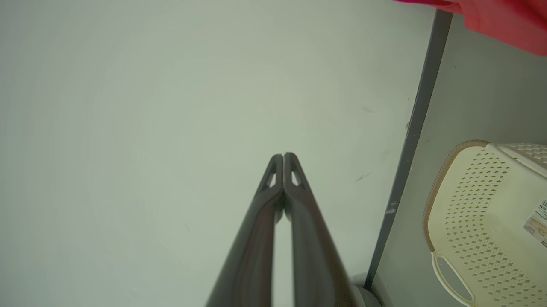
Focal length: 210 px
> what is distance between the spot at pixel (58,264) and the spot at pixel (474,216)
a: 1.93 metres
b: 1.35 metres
b
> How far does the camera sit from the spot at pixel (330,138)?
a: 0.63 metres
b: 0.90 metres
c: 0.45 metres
a
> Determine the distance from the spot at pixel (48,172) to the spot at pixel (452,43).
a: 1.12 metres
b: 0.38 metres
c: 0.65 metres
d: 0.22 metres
a
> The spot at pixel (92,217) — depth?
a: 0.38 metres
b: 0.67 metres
b
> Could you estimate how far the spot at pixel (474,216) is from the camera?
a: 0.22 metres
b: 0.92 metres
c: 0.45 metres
c
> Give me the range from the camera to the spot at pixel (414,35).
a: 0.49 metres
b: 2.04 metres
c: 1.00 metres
a
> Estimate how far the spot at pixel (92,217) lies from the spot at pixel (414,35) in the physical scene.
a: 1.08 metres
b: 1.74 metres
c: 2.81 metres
a
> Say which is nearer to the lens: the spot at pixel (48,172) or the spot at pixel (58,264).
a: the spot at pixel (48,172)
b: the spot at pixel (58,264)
a
